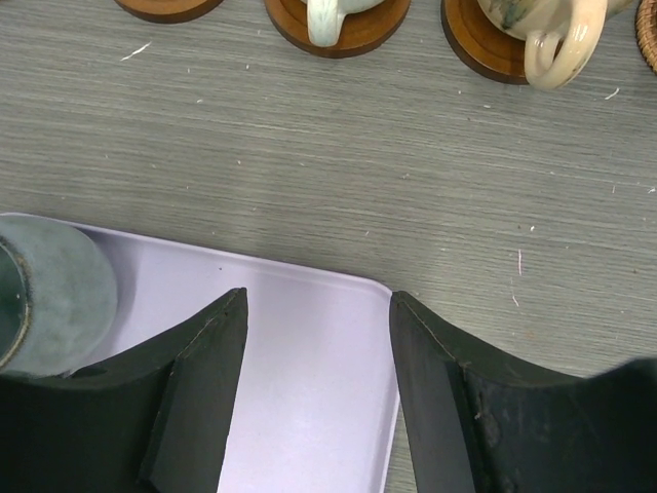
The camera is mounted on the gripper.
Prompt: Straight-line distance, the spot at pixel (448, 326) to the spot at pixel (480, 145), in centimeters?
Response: 21.3 centimeters

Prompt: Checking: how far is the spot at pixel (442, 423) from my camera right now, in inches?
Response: 3.3 inches

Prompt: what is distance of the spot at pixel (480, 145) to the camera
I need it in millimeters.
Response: 280 millimeters

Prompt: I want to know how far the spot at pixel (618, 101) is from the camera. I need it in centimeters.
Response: 27.9 centimeters

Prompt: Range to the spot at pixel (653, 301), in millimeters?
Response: 268 millimeters

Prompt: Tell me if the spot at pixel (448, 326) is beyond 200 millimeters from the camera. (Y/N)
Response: N

